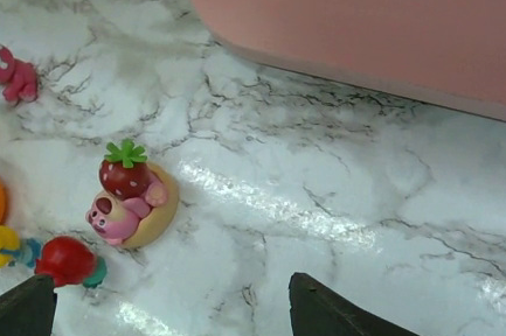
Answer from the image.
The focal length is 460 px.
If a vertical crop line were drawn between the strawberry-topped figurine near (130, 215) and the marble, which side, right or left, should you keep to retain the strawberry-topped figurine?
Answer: left
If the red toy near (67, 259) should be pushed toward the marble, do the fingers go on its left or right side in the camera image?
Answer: left
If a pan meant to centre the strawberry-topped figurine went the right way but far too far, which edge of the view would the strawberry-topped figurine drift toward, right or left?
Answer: right
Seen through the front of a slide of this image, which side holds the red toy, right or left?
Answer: left
